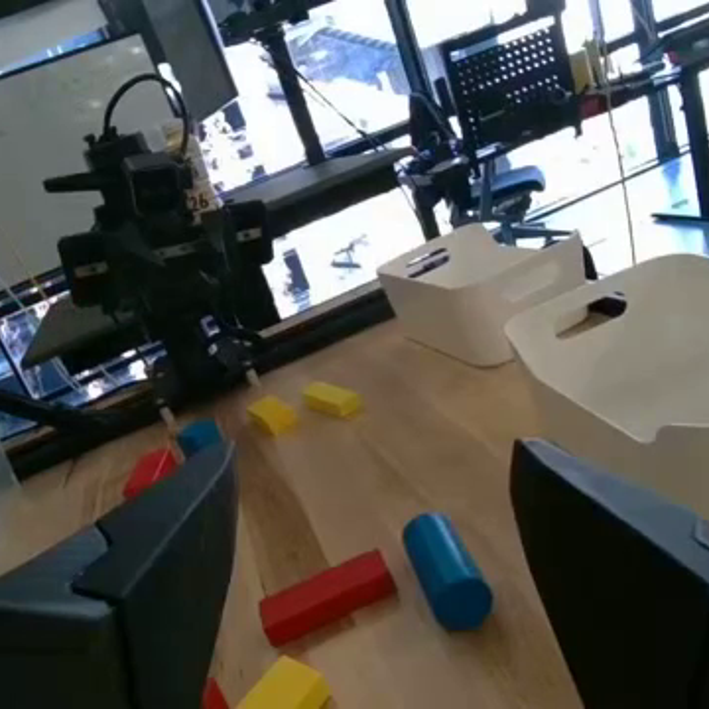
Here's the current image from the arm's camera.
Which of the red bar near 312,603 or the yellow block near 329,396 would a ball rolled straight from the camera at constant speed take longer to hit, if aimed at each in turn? the yellow block
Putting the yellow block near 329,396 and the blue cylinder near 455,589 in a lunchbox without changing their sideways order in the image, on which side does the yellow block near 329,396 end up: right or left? left
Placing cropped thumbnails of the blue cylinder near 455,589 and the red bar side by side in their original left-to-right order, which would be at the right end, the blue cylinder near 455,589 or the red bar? the blue cylinder
